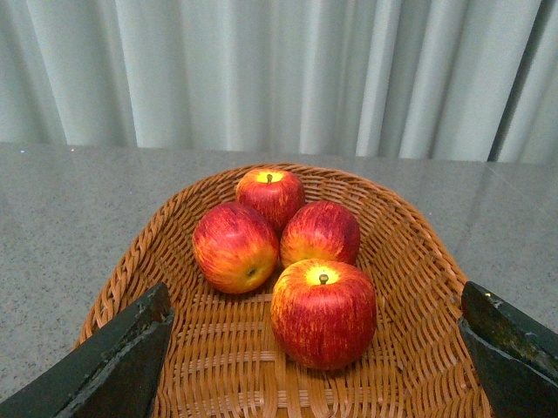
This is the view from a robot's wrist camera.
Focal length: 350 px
For alignment with the oval basket seen at (418, 261), what lateral step should the arm take? (in metres) Positive means left.
-0.102
if the hand moves 0.32m straight ahead, does it still fall short of the oval basket seen at (418, 261)
Yes or no?
No.
